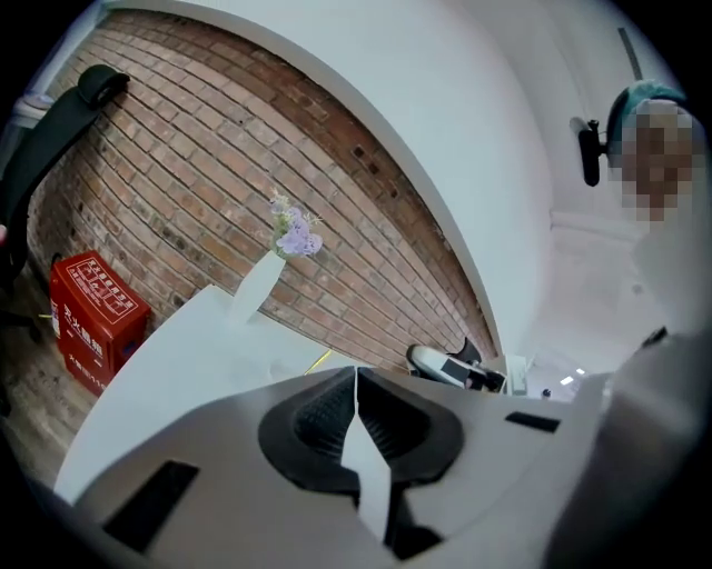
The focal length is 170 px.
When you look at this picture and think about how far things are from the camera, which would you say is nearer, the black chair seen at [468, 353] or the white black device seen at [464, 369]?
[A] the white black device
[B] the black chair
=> A
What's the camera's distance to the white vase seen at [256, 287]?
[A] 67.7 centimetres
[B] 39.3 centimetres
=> B
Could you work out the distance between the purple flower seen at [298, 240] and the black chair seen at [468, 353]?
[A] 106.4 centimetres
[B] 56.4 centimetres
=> A
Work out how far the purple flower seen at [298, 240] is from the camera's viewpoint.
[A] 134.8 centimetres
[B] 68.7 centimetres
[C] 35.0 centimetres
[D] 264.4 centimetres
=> C
